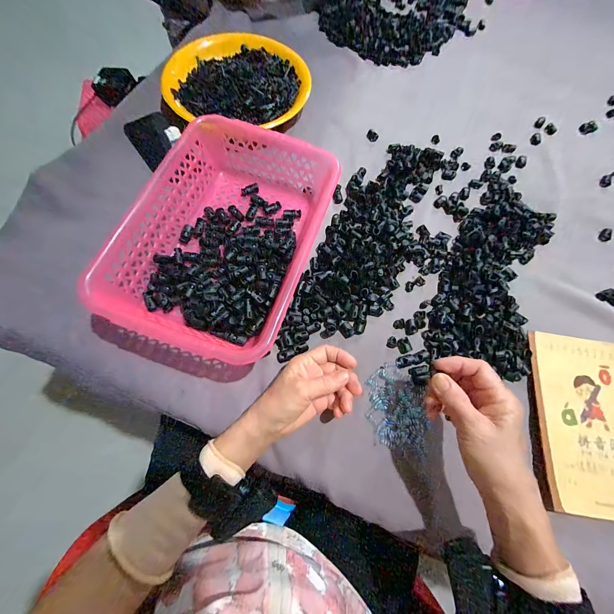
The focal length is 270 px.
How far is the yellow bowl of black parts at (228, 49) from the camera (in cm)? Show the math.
Opposite edges: (160, 75), (311, 86)
Real size: about 26.4 cm
Apparent size = sqrt((311 - 160)^2 + (86 - 75)^2) = 151 px
Depth = focal length * real size / apparent size = 270 * 26.4 / 151 = 47.2 cm
